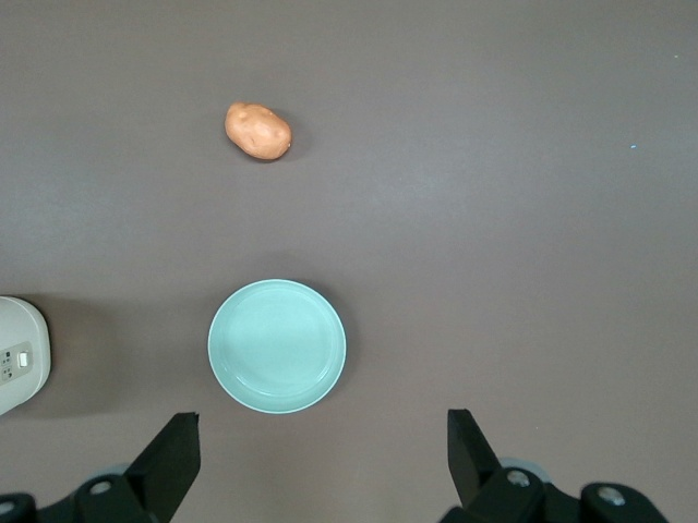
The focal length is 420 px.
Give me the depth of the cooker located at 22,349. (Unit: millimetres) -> 553
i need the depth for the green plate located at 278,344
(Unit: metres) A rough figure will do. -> 0.62
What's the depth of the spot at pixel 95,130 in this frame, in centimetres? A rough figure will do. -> 60
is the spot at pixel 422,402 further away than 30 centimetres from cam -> yes
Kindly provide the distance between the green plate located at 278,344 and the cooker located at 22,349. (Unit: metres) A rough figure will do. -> 0.34
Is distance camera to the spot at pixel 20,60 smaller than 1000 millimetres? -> yes
